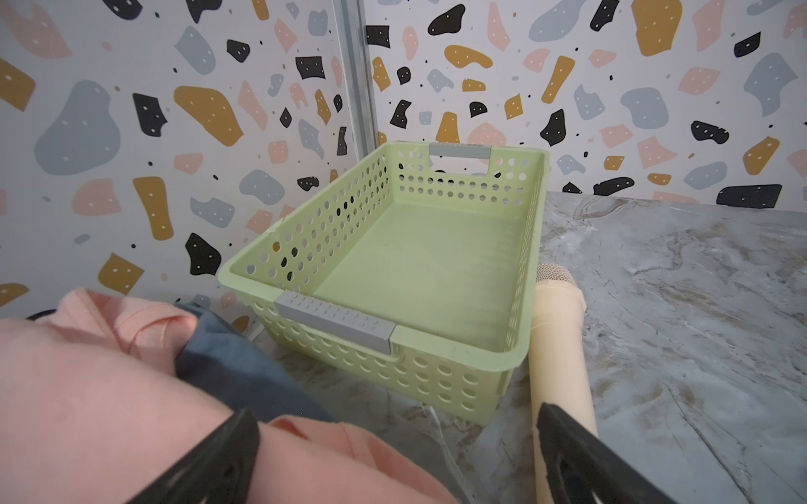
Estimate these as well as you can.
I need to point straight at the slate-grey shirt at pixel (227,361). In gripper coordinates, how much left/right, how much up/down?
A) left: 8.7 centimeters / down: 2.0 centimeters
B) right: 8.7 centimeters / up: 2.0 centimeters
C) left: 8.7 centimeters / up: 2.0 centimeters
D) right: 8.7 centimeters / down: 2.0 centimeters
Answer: A
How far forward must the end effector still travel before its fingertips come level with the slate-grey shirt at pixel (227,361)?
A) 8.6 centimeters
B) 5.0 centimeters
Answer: B
